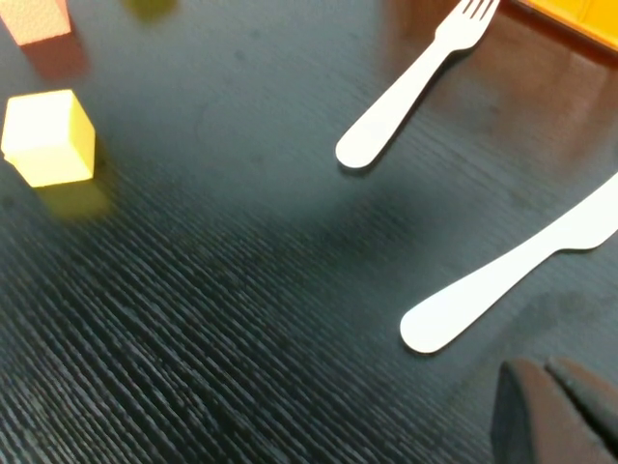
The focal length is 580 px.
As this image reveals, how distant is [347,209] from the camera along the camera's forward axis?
1.042 ft

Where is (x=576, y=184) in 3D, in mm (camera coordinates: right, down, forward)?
(145, -33, 319)

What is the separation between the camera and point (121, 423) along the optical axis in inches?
10.53

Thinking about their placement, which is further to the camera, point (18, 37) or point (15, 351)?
point (18, 37)

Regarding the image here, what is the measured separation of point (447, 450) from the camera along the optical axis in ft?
0.839

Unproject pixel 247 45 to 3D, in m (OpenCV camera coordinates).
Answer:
(-0.039, -0.128, 0.381)

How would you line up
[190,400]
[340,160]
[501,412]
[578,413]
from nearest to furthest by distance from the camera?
[578,413]
[501,412]
[190,400]
[340,160]

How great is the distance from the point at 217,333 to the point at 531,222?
172mm

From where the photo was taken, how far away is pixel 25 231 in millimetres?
319

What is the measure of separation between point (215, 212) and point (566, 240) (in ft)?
0.602

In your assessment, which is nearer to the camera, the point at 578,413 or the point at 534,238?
the point at 578,413

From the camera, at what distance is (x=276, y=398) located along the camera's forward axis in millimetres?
270

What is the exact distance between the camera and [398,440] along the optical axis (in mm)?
259

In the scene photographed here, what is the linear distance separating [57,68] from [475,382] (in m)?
0.314

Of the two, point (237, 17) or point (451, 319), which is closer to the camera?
point (451, 319)

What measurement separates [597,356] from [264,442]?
15.8 centimetres

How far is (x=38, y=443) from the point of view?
10.42 inches

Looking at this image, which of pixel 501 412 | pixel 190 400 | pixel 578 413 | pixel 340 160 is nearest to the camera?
pixel 578 413

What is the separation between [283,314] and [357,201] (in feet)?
0.251

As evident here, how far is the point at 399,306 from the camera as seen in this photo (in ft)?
0.948

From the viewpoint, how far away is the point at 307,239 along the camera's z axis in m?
0.309

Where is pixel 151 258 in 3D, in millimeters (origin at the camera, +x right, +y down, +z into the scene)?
(-82, 7, 308)
